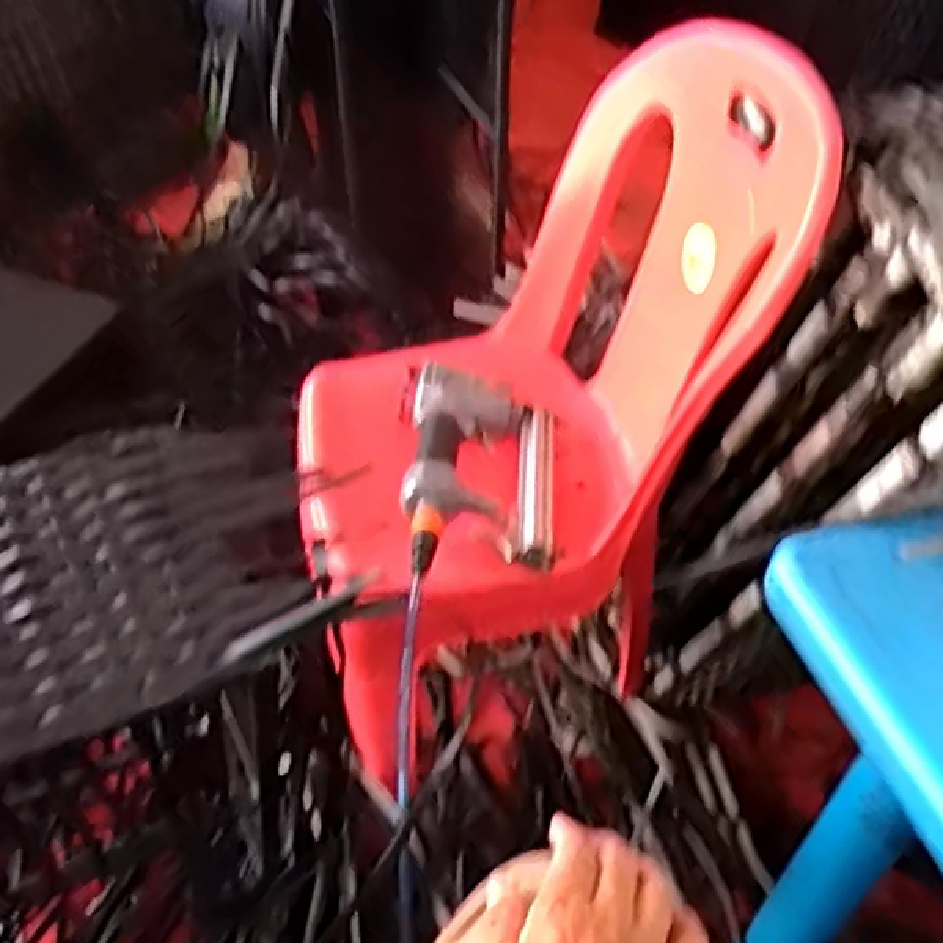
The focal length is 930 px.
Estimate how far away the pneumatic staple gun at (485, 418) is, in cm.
81.1
